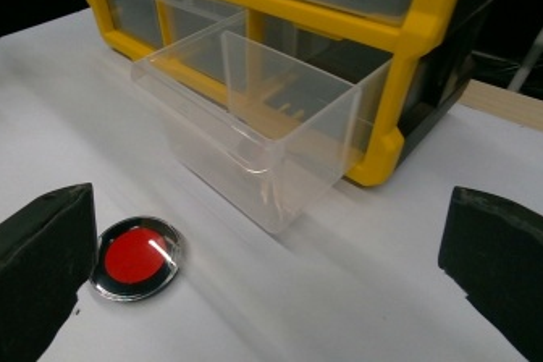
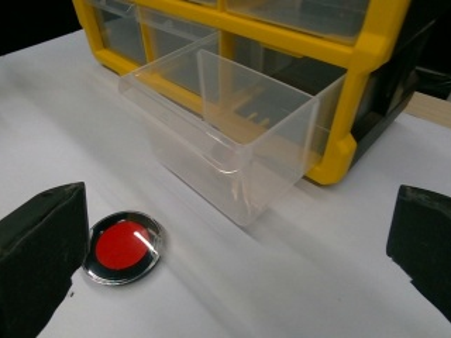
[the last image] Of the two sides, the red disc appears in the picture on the left.
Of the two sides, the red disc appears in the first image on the left.
